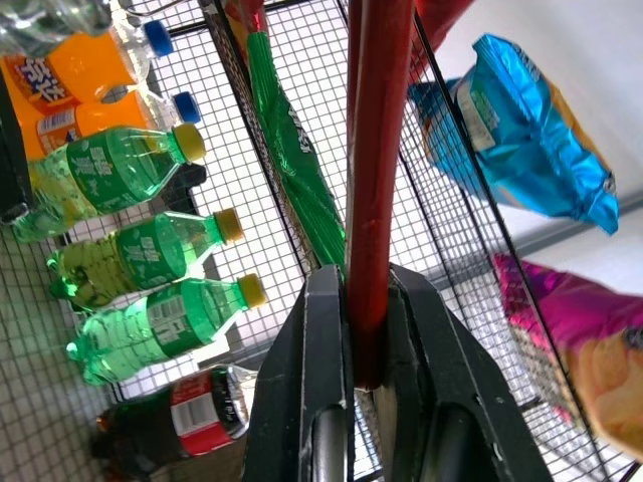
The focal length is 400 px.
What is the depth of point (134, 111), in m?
0.325
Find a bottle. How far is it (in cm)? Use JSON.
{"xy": [108, 171], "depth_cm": 28.0}
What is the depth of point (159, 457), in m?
0.281
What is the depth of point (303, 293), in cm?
8.0
